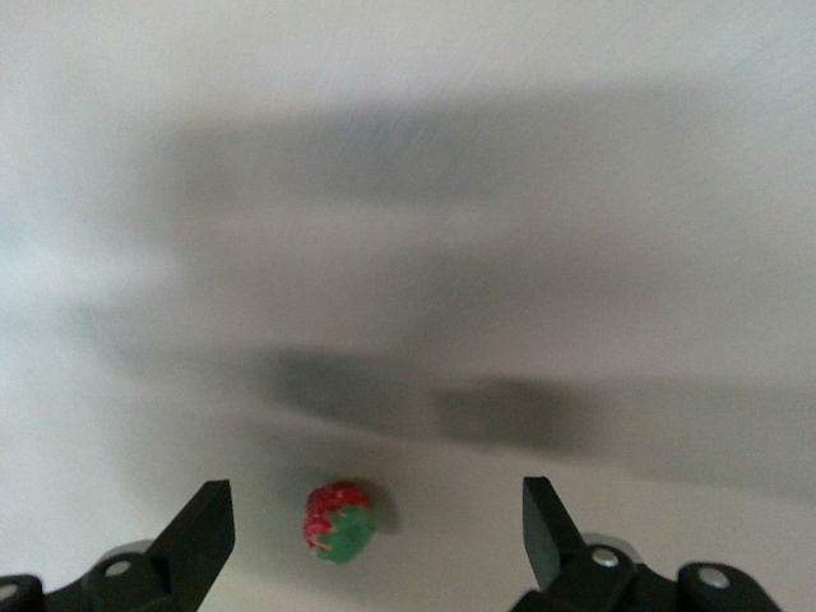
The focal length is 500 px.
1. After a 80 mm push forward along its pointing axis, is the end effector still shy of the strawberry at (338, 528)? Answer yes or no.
no
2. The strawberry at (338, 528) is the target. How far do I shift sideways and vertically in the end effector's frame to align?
20 mm to the left; 40 mm down
